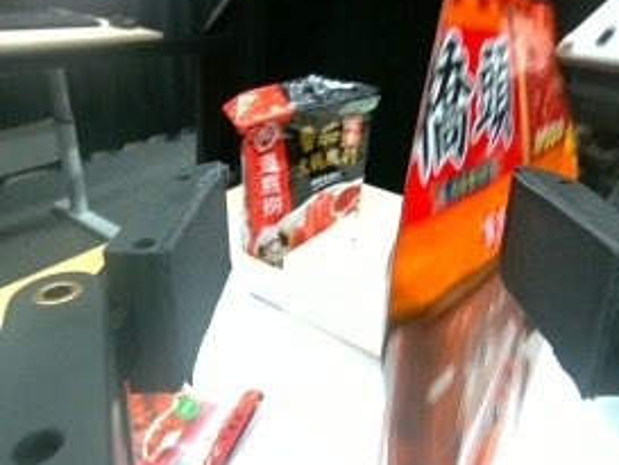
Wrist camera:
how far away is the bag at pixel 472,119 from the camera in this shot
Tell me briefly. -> 13.7 cm.
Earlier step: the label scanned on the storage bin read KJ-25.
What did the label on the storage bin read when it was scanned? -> KJ-25
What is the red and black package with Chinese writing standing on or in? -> A white tray or open box
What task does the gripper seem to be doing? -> Picking up or moving packaged food
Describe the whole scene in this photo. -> Dark gripper fingers reach over a white surface that holds brightly coloured packages with Chinese writing. A tall orange and red package is between the fingers, a red and black one stands further back, and part of a red packet shows at the lower left. A desk with a pale metal leg is in the background.
